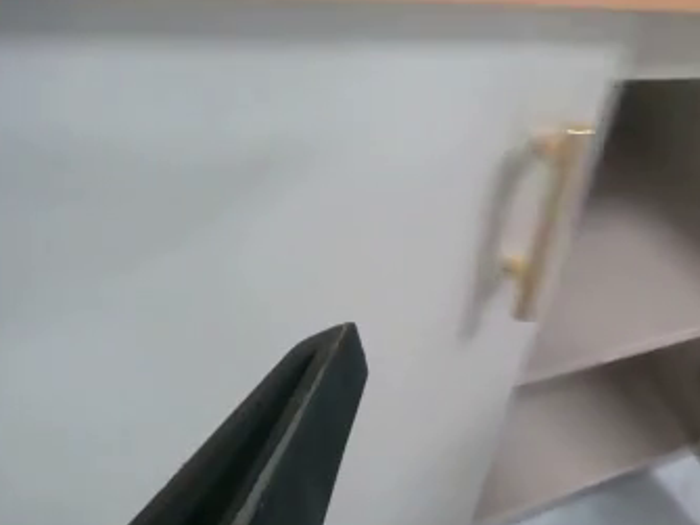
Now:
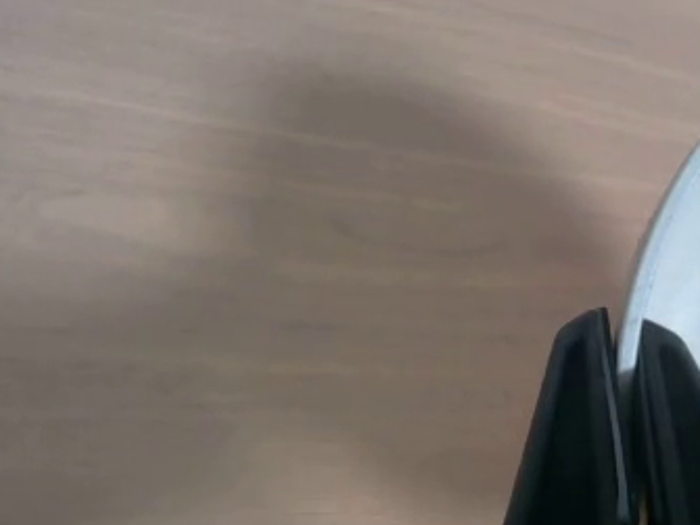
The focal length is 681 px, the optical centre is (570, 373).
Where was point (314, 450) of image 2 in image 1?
out of view
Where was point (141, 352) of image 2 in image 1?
out of view
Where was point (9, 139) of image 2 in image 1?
out of view
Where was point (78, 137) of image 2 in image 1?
out of view
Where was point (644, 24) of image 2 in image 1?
out of view
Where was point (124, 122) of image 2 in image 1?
out of view
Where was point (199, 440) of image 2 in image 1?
out of view
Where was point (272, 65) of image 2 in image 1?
out of view
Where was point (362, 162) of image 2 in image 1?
out of view
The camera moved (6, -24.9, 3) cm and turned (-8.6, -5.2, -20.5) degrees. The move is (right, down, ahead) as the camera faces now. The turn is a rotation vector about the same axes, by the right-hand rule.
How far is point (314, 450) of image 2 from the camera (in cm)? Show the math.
Match in image 1: out of view, so can't triangulate
Estimated depth ≈ 19.1 cm
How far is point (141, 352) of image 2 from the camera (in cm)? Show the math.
Match in image 1: out of view, so can't triangulate
Estimated depth ≈ 18.1 cm
